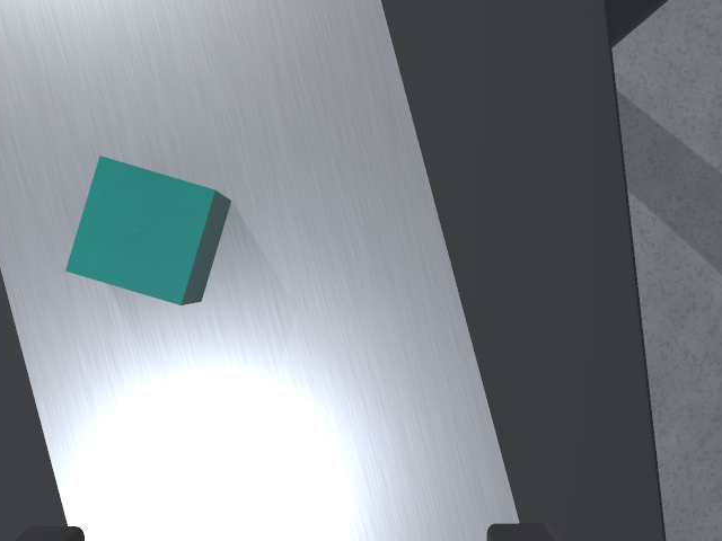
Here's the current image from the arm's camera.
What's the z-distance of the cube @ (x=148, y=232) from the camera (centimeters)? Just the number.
35.6
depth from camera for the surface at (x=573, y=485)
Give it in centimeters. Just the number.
41.2
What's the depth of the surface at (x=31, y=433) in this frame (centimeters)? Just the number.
40.7
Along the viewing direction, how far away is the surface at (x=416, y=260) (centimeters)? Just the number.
41.0
